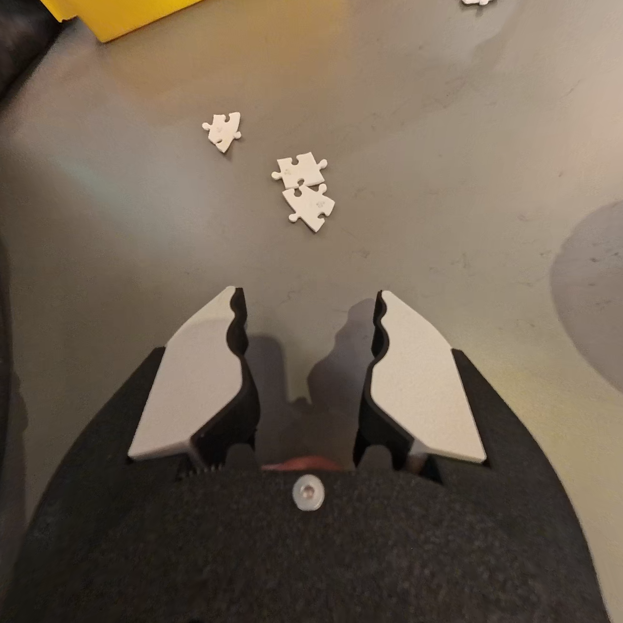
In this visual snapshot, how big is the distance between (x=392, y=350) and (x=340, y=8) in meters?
0.310

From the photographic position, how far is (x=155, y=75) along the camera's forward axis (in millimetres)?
249

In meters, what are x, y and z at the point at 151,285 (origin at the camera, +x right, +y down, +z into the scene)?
(-0.114, -0.019, 0.186)

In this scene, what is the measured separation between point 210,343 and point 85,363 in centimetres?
15.1

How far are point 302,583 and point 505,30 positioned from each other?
323 millimetres

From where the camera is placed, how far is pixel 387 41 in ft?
0.683

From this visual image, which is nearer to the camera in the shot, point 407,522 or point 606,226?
point 407,522

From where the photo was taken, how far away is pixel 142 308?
182mm

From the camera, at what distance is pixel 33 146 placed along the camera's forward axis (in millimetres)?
252

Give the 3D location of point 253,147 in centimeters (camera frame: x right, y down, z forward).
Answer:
(-4.5, -12.8, 20.4)

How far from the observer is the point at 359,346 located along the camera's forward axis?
15.0cm

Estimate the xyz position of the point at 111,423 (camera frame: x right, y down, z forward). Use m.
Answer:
(-0.049, 0.028, 0.064)

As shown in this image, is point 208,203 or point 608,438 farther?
point 208,203

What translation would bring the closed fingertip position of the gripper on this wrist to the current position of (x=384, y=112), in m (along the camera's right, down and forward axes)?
(0.053, -0.135, 0.048)

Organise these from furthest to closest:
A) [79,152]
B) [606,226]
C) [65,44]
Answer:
[65,44], [79,152], [606,226]

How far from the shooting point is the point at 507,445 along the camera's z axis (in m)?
0.061

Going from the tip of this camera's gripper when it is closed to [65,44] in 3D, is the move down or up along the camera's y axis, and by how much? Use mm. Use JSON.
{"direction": "up", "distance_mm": 287}

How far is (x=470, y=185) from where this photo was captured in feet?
0.538

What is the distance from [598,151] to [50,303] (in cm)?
38.0

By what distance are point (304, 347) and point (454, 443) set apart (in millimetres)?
102

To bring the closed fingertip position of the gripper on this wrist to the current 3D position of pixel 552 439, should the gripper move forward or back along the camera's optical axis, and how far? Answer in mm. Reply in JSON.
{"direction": "back", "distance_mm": 20}

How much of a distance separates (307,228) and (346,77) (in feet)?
0.444

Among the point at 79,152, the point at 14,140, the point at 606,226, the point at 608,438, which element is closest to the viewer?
the point at 608,438

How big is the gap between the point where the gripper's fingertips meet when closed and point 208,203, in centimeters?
11.8

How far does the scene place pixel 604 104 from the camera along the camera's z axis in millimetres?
162

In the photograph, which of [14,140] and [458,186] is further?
[14,140]

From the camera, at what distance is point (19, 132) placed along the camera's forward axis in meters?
0.261
